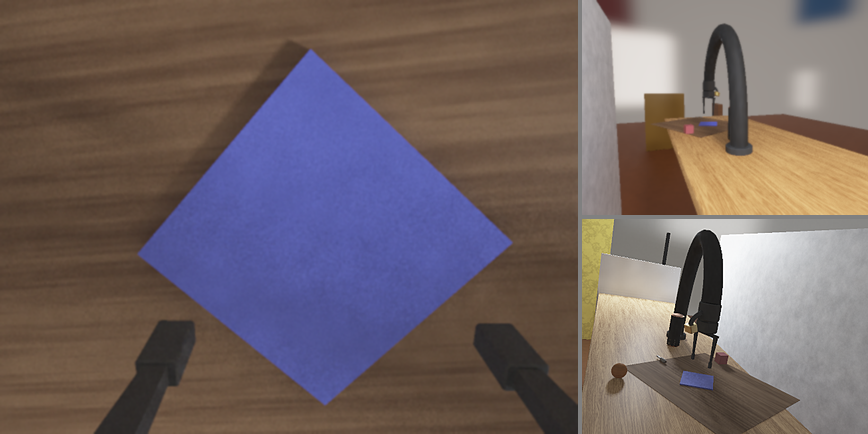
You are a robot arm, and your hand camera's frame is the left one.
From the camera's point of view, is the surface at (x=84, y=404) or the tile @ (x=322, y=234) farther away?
surface at (x=84, y=404)
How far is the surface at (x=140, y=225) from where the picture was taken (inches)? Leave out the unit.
6.8
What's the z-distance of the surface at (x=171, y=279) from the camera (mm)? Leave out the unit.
175
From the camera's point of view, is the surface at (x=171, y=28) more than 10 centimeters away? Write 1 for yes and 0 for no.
1
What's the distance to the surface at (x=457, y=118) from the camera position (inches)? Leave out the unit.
6.1
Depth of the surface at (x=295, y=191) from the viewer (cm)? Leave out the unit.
16.2
